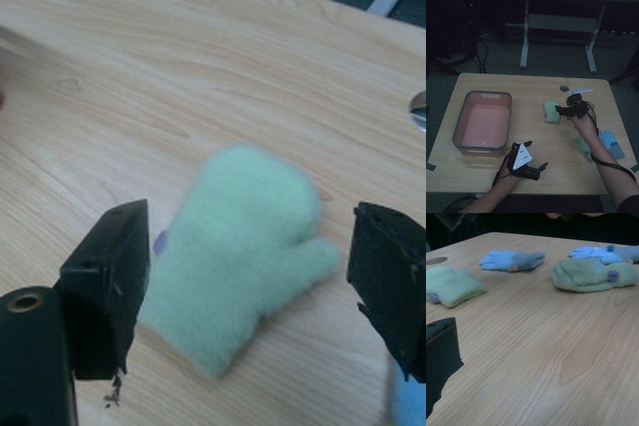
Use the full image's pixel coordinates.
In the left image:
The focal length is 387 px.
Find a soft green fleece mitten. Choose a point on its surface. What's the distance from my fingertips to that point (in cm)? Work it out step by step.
Where the fingertips would meet: at (243, 235), depth ≈ 11.2 cm
Soft green fleece mitten: at (240, 253), depth ≈ 18.7 cm
Ahead = object depth − fingertip depth = 18.7 − 11.2 = 7.5 cm
Right of the fingertips ≈ 0.5 cm
Down from the fingertips ≈ 1.3 cm
Straight-line distance = √(ahead² + right² + down²) = √(7.5² + 0.5² + 1.3²) = 7.6 cm
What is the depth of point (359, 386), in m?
0.172
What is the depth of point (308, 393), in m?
0.171
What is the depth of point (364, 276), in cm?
9.0
